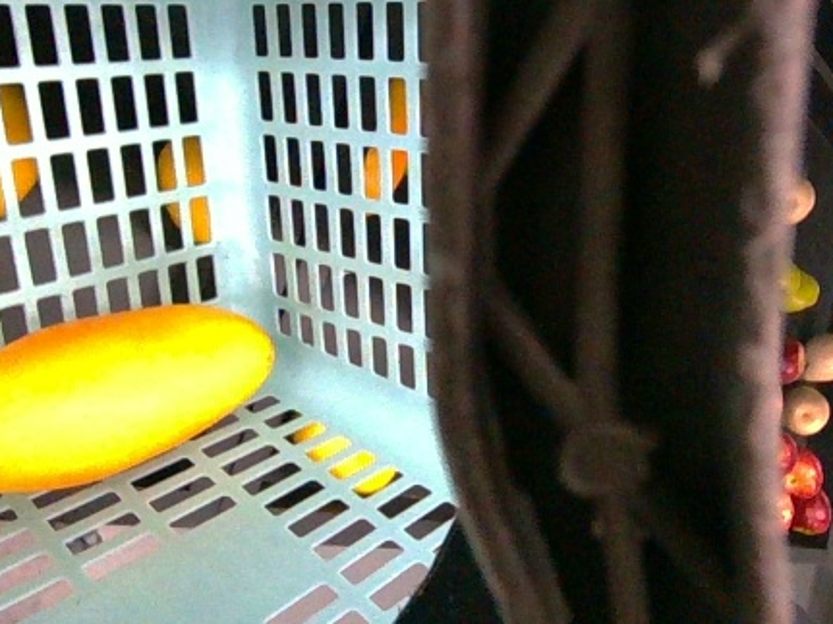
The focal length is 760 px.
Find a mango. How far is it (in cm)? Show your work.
Location: (97, 397)
Edge pixels: (69, 322), (127, 467)
Apparent size = √((127 - 69)² + (467 - 322)²) = 156 px
Real size ≈ 5.8 cm
Depth = focal length × real size / apparent size = 760 × 5.8 / 156 = 28.3 cm
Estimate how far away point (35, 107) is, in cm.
27.4
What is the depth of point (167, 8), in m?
0.31
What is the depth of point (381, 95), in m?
0.28
